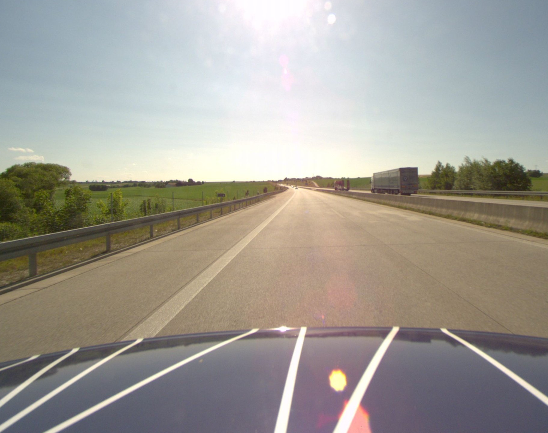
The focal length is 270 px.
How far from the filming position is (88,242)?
697cm

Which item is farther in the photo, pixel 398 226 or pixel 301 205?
pixel 301 205

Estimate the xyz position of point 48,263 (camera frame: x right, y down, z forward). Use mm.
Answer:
(-5441, 1104, 7494)

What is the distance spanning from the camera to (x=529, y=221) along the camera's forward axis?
7349mm

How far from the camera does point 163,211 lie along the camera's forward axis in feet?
80.3

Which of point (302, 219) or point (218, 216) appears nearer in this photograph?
point (302, 219)

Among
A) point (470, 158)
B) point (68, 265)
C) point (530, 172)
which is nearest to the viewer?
point (68, 265)

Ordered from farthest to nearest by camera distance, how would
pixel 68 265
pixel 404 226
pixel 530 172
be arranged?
pixel 530 172 > pixel 404 226 > pixel 68 265

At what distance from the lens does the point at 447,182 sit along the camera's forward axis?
40.6 m

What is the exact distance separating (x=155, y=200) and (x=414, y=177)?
29915 mm

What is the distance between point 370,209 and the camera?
17.9m

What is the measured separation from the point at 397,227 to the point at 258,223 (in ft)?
20.5

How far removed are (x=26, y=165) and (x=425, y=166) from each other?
8133 centimetres

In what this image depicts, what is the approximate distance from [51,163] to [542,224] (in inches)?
3292

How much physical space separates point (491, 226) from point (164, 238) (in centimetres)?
1150

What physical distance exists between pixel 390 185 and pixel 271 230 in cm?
3465

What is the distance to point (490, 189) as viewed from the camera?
101ft

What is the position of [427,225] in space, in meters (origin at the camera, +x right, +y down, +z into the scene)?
(6.06, 0.38, 10.18)

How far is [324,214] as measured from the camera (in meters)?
16.1

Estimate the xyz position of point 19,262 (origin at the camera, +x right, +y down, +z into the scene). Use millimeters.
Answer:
(-4409, 775, 5441)

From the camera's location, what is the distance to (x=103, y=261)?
7277 mm

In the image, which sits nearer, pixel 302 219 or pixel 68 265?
pixel 68 265

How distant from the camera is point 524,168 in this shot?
27768 millimetres
